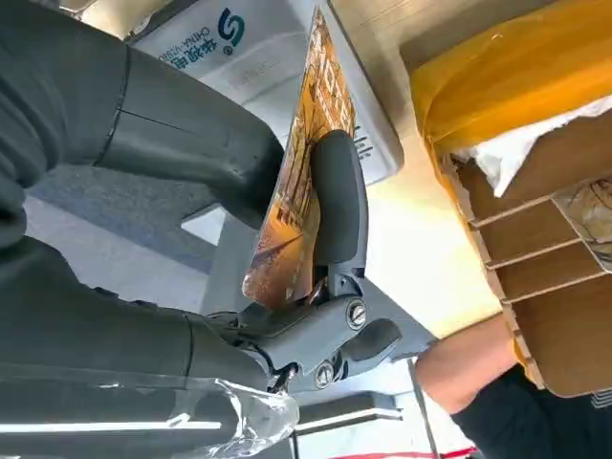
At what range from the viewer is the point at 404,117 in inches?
8.62

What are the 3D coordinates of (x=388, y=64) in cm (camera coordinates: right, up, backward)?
(3.8, 7.6, -19.1)

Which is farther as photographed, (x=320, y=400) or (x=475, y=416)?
(x=320, y=400)

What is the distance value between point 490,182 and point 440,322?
414mm

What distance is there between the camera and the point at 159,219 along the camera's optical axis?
152.9cm

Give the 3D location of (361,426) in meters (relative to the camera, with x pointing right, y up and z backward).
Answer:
(0.709, -2.483, -5.171)

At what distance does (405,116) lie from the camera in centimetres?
21.9

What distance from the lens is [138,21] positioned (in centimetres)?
15.7

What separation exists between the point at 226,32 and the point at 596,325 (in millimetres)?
245

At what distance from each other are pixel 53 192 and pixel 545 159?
1.48 meters

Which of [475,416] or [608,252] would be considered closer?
[608,252]

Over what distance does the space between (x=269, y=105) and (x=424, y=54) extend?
78 mm

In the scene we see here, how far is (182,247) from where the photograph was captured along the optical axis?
1717 mm

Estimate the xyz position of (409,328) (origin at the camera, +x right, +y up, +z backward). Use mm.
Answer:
(775, -739, -3063)

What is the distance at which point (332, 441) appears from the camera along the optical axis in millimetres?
5164

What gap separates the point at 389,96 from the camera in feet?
0.68

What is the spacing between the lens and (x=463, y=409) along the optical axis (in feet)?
2.19

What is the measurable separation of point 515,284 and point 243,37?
15.8 cm

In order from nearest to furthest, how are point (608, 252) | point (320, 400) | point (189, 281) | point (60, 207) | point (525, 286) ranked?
point (608, 252)
point (525, 286)
point (60, 207)
point (189, 281)
point (320, 400)

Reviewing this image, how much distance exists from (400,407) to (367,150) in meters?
5.95

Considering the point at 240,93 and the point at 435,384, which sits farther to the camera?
the point at 435,384

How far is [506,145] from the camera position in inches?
6.03

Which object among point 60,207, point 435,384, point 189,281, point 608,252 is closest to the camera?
point 608,252
